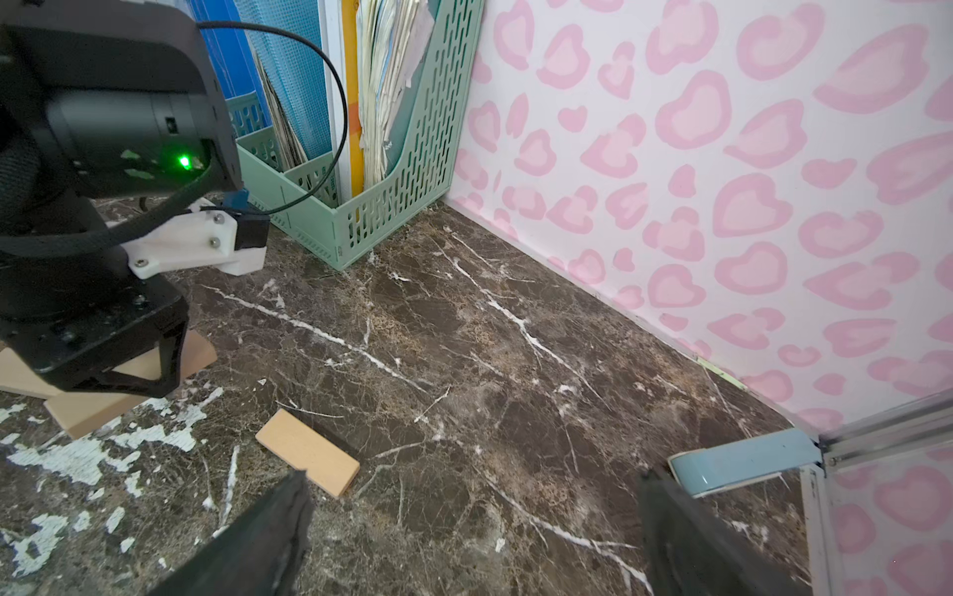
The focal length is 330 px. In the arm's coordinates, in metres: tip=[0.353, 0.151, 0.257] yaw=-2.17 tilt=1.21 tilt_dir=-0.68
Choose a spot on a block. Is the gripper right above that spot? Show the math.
Block: at (286, 435)
Going straight down, the gripper lands at: (405, 576)
Gap right in the image ≈ -0.120 m
Gap up in the image ≈ 0.087 m
Image right, in the arm's axes = (cos(yaw), sin(yaw)) = (cos(-2.17), sin(-2.17)) = (-0.564, -0.826)
Image up, in the arm's axes = (-sin(yaw), cos(yaw)) = (0.826, -0.564)
Move = gap right × image right + gap up × image up = -0.120 × (-0.564, -0.826) + 0.087 × (0.826, -0.564) = (0.140, 0.050) m
New position = tip + move = (0.353, 0.151) + (0.140, 0.050) = (0.493, 0.201) m
Distance to move = √(0.140² + 0.050²) = 0.149 m
Lined up (within 0.02 m)? 0.149 ≥ 0.02, so no
